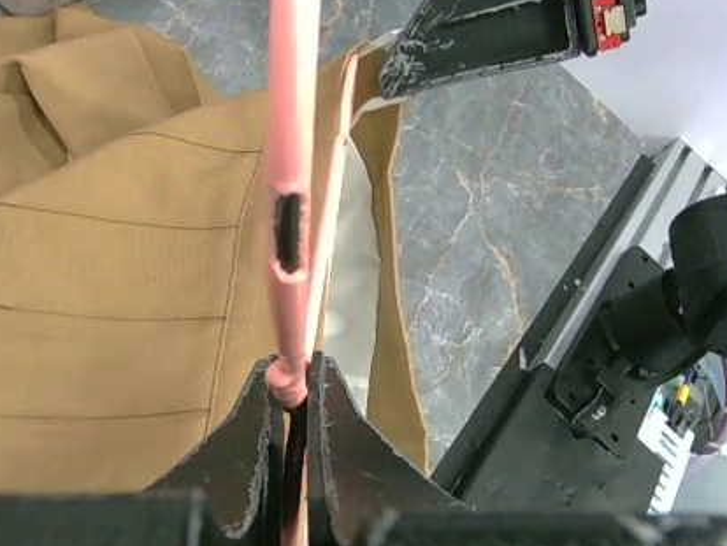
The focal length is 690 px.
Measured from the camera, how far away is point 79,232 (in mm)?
310

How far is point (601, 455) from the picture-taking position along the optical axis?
0.478 metres

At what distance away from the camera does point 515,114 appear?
64.1 centimetres

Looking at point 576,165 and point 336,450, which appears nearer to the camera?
point 336,450

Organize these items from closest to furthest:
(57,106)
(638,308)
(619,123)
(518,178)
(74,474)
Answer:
(74,474) → (57,106) → (638,308) → (518,178) → (619,123)

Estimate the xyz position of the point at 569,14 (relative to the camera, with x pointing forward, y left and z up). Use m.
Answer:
(0.262, -0.076, 0.095)

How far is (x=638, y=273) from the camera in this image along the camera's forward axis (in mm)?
591

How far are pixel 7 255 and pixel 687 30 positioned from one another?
2.137 feet

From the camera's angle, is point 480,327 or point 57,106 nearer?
point 57,106

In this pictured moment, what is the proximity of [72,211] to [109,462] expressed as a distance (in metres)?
0.117

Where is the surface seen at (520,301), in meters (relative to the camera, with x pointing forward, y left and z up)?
(0.523, -0.116, -0.021)

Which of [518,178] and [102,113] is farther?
[518,178]

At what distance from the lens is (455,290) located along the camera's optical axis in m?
0.497

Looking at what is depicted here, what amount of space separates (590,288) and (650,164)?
23.0 centimetres

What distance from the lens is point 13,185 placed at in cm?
35.6

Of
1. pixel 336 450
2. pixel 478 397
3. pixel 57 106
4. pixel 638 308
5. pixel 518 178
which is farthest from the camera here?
pixel 518 178

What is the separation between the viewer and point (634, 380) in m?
0.523

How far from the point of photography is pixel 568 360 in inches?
19.90

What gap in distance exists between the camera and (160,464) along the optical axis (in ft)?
0.919

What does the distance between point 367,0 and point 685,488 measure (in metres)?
0.475

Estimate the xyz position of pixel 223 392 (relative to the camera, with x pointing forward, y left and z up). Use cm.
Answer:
(29.9, 6.2, -5.3)

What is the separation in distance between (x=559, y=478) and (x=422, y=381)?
4.33 inches

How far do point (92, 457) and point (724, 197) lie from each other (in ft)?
1.319
